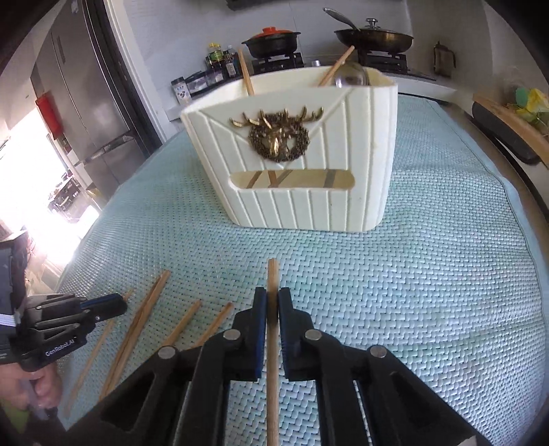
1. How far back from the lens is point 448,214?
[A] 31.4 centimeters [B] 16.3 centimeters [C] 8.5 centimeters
B
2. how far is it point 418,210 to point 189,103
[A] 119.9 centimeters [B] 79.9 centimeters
B
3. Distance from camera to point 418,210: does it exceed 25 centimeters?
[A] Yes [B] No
B
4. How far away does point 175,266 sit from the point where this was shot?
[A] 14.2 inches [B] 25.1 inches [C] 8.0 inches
C
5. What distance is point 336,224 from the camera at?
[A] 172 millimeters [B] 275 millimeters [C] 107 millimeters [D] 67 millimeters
A
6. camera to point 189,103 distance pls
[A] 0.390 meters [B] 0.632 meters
B
